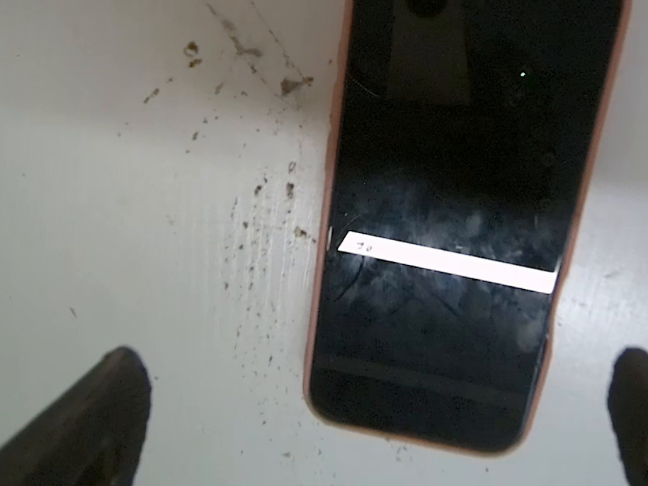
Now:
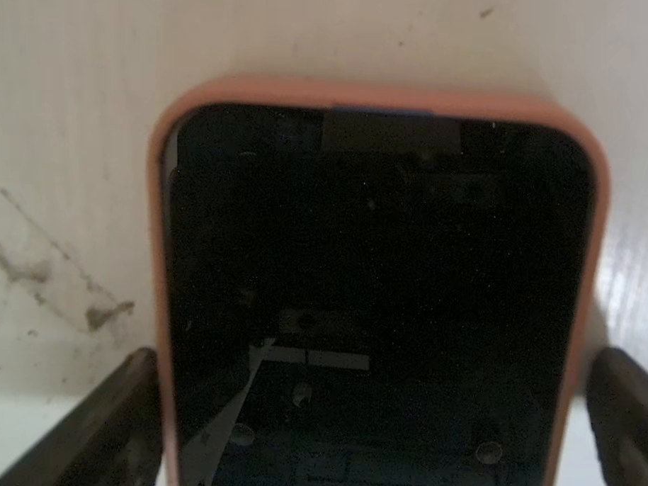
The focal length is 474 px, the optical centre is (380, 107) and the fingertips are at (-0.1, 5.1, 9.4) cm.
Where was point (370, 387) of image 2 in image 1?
[466, 118]
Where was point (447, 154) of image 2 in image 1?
out of view
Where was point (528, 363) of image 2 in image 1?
[575, 102]
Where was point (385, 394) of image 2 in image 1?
[475, 120]
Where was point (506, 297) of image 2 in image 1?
[562, 65]
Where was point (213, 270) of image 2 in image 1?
[378, 38]
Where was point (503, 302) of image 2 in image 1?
[559, 67]
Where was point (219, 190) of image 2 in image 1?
out of view
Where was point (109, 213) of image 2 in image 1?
[308, 13]
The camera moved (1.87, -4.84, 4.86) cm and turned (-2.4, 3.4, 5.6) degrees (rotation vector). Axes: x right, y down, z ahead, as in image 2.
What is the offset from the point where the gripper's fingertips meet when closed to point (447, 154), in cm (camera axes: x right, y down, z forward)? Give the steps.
Match in image 1: out of view, so can't triangulate
Depth by eye ≈ 7.6 cm
Right of the camera = (x - centre x) * depth / focal length = (447 - 380) * 7.6 / 474 = 1.1 cm
Down from the camera = (y - centre y) * depth / focal length = (154 - 107) * 7.6 / 474 = 0.8 cm
From the fingertips = (right, down, depth) - fingertips = (1.1, 0.8, 7.6) - (-0.1, 5.1, 9.4) = (1.2, -4.3, -1.8) cm
Would the fingertips close on that exact spot? no
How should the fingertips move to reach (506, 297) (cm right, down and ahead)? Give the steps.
Match in image 1: (562, 65)
Lens distortion: small
With the camera's turn undone = (562, 65) rotated by (2.4, -3.4, -5.6) degrees = (526, 30)
Disparity in y = 30 - 297 = -267 px
Pixels from centre = 30 - 107 = -77 px
Depth = (focal length * move down - pixels from centre * move ahead) / disparity = (474 * (-4.84) - (-77) * 4.86) / (-267) = (-2294.16 - (-374.22)) / (-267) = -1919.94 / (-267) = 7.2 cm
Right of the camera ≈ 1.9 cm
Down from the camera ≈ 2.7 cm
From the fingertips = (right, down, depth) - fingertips = (1.9, 2.7, 7.2) - (-0.1, 5.1, 9.4) = (2.0, -2.4, -2.2) cm
Would the fingertips close on that exact spot? no
